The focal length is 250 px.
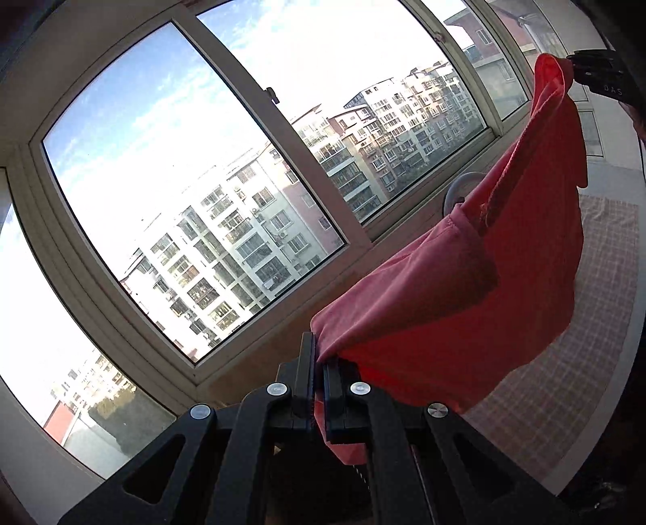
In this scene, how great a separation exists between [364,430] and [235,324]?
673 mm

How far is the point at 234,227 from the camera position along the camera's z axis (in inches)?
23.67

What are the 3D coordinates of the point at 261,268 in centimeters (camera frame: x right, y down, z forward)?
(-15.9, -1.2, 65.5)

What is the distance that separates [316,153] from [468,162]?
618 millimetres

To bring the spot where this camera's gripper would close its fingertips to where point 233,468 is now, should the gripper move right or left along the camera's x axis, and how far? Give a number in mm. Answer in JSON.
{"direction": "left", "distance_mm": 20}

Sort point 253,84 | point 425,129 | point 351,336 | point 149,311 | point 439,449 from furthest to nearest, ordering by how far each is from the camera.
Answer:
point 425,129
point 149,311
point 253,84
point 351,336
point 439,449

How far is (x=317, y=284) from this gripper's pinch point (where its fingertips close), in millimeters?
553

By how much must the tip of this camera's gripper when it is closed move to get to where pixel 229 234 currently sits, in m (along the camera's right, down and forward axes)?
(-0.232, -0.134, 0.472)

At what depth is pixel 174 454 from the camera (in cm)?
4.6

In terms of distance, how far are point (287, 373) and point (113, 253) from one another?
2.234 ft

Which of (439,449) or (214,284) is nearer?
(439,449)

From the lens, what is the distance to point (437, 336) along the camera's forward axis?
0.098m

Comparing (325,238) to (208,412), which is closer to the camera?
(208,412)

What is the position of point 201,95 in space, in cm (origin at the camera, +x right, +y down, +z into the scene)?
(-30.3, -45.2, 45.9)

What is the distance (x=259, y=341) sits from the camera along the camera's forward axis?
2.194 ft

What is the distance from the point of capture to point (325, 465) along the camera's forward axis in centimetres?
48.3

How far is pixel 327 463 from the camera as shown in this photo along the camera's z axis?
1.603 feet

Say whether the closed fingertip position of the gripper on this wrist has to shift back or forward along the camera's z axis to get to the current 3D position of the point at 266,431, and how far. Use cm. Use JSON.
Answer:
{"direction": "back", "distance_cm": 7.3}

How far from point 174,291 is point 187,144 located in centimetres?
39.1

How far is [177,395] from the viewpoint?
604 mm

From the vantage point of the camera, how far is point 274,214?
621 millimetres

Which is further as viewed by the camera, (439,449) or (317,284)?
(317,284)

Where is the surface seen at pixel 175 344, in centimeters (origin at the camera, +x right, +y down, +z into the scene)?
(-43.3, 21.3, 62.8)

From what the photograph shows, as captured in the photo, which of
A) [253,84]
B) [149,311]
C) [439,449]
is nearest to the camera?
[439,449]

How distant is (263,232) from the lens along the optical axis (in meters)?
0.628

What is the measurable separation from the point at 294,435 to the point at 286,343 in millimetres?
625

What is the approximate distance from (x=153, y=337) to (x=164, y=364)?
3.51 inches
